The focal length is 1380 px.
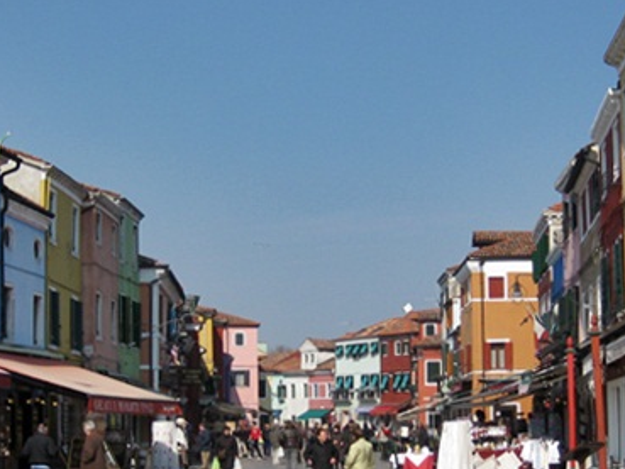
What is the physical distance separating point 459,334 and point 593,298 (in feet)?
126

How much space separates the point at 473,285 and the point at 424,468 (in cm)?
3015

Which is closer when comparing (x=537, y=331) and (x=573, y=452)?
(x=573, y=452)

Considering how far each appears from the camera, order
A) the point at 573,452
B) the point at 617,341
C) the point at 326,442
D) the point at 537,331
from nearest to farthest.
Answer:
the point at 573,452
the point at 326,442
the point at 617,341
the point at 537,331

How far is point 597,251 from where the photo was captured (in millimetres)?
36862

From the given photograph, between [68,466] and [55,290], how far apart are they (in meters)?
8.88

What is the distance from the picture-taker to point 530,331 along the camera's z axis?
69.4 metres

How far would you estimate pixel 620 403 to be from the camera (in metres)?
33.7

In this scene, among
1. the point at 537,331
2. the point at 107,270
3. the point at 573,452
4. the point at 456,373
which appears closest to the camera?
the point at 573,452

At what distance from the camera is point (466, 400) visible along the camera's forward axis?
46882 mm

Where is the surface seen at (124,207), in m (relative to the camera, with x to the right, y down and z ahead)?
(-6.72, -0.96, 49.63)

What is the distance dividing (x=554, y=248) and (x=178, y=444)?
17480mm

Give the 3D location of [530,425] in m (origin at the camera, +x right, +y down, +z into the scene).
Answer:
(7.97, 6.98, 49.93)

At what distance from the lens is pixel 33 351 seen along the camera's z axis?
37.2 m

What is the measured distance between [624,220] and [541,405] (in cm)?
1955

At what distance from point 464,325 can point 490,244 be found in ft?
16.1

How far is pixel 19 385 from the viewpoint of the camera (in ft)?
102

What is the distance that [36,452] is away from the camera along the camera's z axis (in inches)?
973

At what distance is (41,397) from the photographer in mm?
36365

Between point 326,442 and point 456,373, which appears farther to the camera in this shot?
point 456,373

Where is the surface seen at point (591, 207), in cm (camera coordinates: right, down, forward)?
(778, -75, 3843)

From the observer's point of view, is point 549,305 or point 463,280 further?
point 463,280

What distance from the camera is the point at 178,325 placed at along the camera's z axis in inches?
2538
